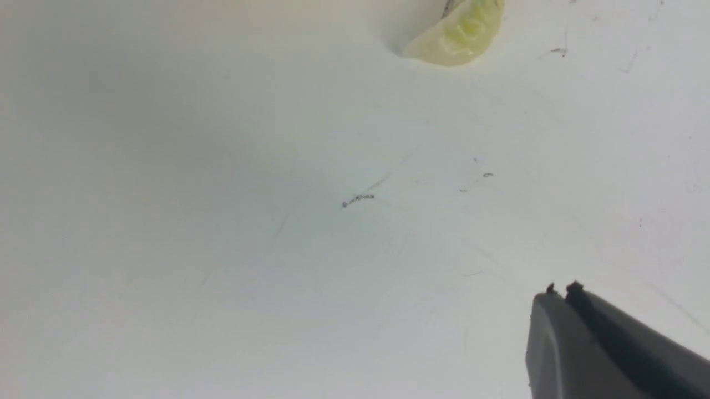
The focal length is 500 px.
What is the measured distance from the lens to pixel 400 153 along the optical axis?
0.251 meters

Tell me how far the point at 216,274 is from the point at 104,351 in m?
0.069

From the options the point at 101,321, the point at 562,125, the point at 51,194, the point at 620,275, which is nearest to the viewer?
the point at 620,275

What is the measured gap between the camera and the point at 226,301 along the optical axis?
0.820 feet

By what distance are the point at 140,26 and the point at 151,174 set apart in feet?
0.314

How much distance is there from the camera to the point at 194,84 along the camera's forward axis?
0.285m

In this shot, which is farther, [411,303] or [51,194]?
[51,194]

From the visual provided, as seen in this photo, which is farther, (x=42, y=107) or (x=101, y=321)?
(x=42, y=107)

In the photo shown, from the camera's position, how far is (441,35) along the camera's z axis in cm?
24.3

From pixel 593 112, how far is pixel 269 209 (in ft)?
0.538

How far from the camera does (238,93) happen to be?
27.8 cm

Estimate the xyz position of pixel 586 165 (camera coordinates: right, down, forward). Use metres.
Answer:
(0.101, -0.020, 0.232)

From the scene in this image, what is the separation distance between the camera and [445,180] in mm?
243

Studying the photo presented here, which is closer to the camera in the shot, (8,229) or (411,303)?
(411,303)

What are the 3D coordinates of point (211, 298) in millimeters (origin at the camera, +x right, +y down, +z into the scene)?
(-77, 45, 252)

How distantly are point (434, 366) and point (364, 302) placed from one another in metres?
0.042

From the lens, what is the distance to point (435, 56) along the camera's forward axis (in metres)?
0.253

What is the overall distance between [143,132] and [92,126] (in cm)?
3.4

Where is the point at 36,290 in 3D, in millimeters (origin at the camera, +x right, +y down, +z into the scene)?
(-178, 44, 273)

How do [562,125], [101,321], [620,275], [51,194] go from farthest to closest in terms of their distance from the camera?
[51,194], [101,321], [562,125], [620,275]

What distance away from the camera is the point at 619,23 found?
24.5 cm

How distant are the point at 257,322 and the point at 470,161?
0.424 ft

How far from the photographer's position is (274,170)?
0.262 meters
